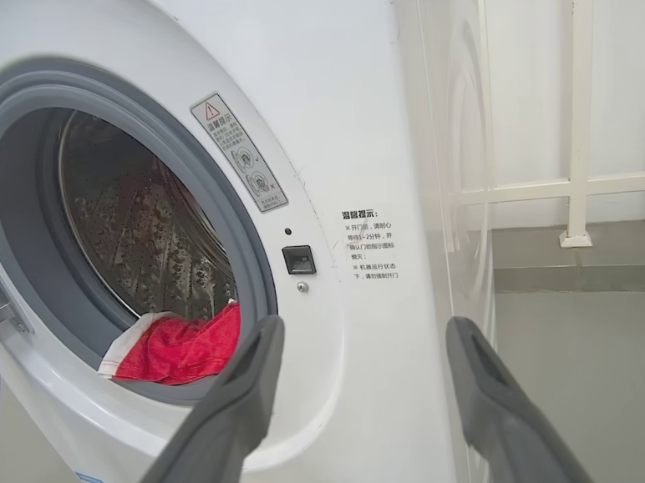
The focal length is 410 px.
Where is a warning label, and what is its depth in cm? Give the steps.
Location: (209, 111)
Opposite edges: (203, 100), (277, 206)
Apparent size = sqrt((277 - 203)^2 + (206 - 100)^2) = 129 px
True size: about 8.4 cm
Distance from the camera = focal length * true size / apparent size = 410 * 8.4 / 129 = 26.7 cm
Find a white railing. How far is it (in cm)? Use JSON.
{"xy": [591, 184], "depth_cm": 93.9}
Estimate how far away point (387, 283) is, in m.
0.260
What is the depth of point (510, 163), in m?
0.987
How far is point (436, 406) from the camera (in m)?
0.290
